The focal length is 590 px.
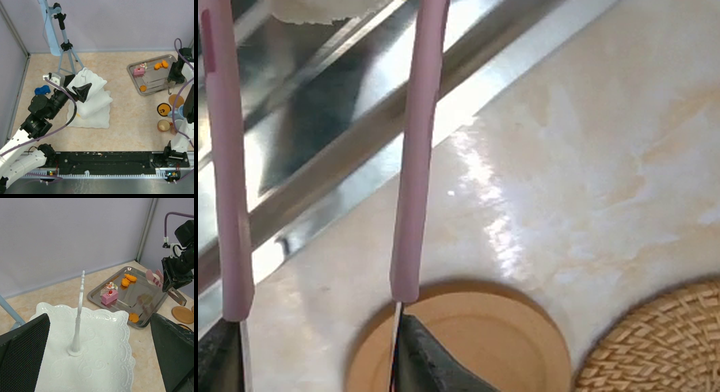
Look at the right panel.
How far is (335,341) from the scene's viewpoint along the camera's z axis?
0.221 m

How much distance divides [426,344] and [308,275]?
4.03 inches

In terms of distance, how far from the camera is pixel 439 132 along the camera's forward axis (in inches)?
7.61

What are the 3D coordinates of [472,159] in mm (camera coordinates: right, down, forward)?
(4, -12, 208)

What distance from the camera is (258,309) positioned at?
0.210 meters

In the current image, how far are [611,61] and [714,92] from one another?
0.038 meters

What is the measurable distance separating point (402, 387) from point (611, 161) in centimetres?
12.9

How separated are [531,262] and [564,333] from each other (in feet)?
0.116

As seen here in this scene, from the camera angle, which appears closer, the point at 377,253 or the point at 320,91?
the point at 320,91

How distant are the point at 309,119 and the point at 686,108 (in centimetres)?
12.6

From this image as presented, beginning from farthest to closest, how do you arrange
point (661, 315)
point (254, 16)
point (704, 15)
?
point (661, 315) > point (704, 15) > point (254, 16)

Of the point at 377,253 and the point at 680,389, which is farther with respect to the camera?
the point at 680,389

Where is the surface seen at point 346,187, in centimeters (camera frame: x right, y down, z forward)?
(-3.8, -0.3, 19.3)

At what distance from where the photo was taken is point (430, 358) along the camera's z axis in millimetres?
109

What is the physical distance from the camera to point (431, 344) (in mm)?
121

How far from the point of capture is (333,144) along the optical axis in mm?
195

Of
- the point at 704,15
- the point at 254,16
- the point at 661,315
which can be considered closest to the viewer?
the point at 254,16

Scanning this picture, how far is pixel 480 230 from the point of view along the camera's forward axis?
218mm

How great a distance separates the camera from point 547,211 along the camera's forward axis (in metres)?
0.220

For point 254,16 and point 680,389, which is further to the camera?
point 680,389

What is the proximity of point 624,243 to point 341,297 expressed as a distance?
106mm

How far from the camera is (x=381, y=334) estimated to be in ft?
0.712

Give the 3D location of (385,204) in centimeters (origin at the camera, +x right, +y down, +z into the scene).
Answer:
(-2.6, 0.3, 20.7)
